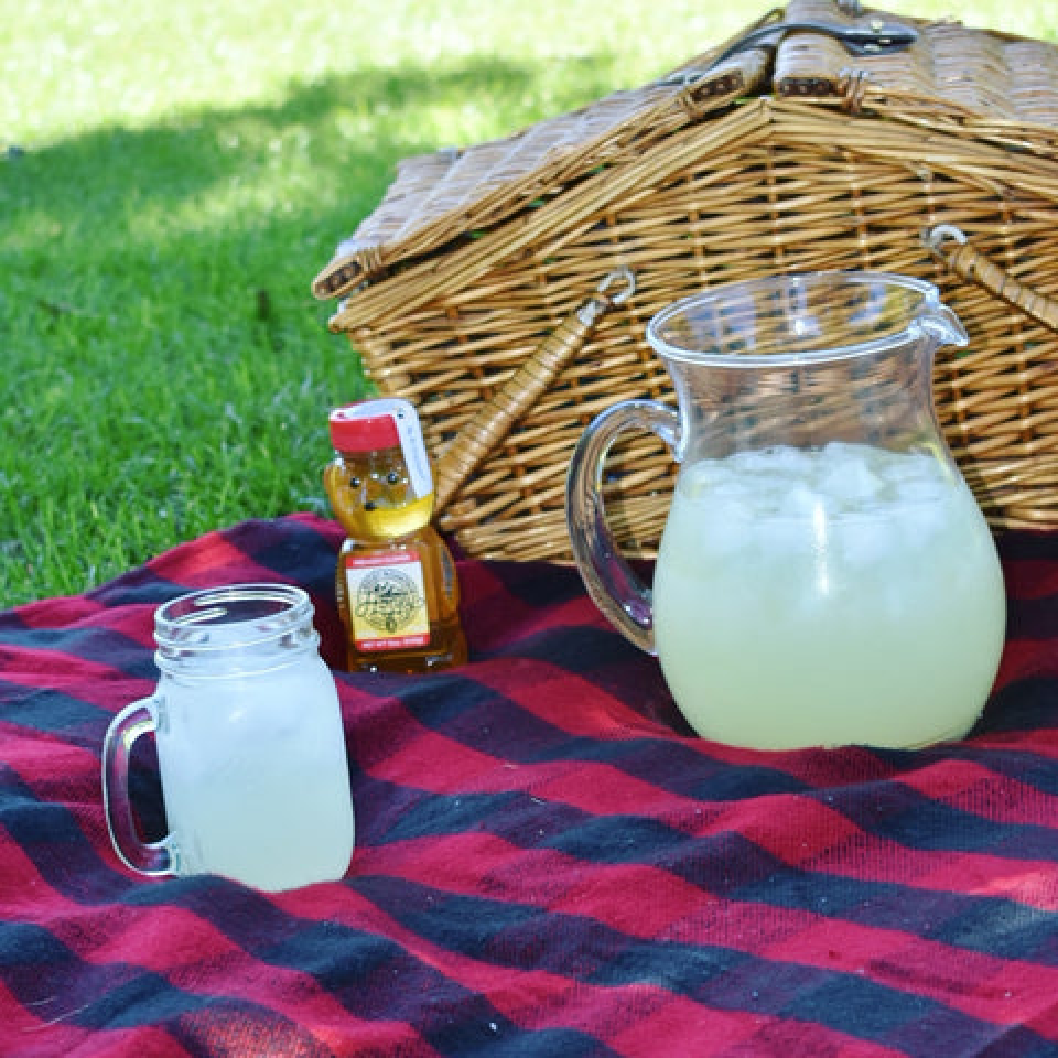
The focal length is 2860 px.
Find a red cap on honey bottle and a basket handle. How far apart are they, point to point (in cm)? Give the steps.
Red cap on honey bottle: pixel (364, 426), depth: about 158.5 cm
Basket handle: pixel (525, 386), depth: about 166.5 cm
Offset across the image: about 9.3 cm
Depth offset = 166.5 - 158.5 = 8.0 cm
Total distance = sqrt(offset across the image^2 + depth offset^2) = sqrt(9.3^2 + 8.0^2) = 12.3 cm
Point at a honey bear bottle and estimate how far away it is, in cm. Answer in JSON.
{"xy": [391, 543], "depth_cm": 161.3}
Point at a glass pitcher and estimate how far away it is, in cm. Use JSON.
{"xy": [805, 521], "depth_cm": 139.2}
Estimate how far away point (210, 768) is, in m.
1.365
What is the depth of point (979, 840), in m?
1.347
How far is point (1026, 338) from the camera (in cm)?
162.9
